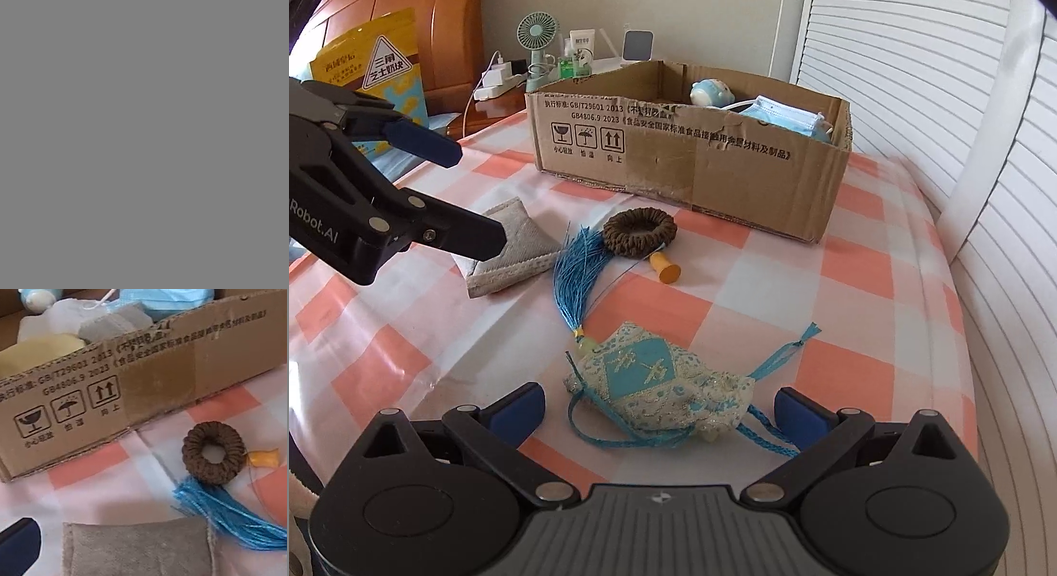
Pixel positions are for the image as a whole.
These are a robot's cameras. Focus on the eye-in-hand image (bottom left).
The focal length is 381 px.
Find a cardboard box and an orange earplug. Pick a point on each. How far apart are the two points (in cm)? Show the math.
Cardboard box: pixel (168, 375), depth ~ 25.4 cm
Orange earplug: pixel (265, 457), depth ~ 24.0 cm
Difference across the image ~ 8.3 cm
Depth difference = 25.4 - 24.0 = 1.4 cm
Straight-line distance = sqrt(difference across the image**2 + depth difference**2) = sqrt(8.3**2 + 1.4**2) = 8.4 cm
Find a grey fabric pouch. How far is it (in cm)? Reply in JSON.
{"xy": [137, 571], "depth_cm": 18.3}
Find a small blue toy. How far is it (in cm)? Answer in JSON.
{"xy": [39, 290], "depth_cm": 35.9}
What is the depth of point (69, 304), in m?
0.361
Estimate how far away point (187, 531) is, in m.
0.199
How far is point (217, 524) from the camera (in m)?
0.210
